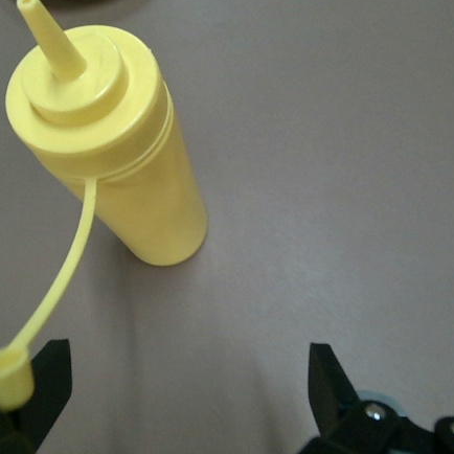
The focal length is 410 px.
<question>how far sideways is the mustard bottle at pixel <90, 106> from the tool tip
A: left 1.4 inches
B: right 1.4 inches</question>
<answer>A</answer>
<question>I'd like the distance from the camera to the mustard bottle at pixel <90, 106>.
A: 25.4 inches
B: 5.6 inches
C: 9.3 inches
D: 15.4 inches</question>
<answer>B</answer>
